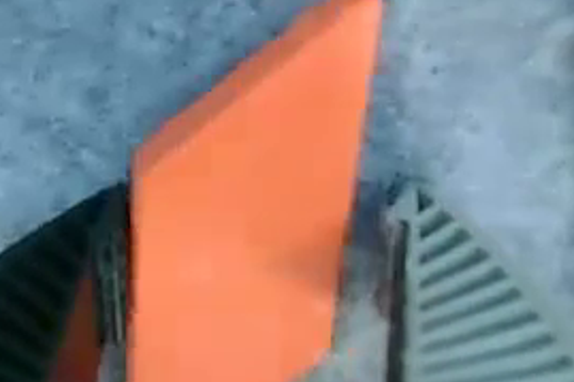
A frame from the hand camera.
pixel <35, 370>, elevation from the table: 2.7 cm
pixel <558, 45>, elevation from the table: 0.0 cm
